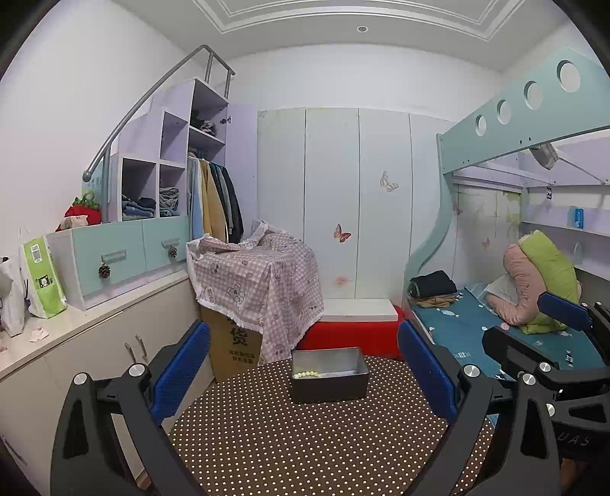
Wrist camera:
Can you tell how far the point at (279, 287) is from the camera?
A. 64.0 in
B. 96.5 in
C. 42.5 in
C
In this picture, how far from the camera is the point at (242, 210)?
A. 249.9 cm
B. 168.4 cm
B
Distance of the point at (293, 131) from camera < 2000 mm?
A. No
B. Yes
B
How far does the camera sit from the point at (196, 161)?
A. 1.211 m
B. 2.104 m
A
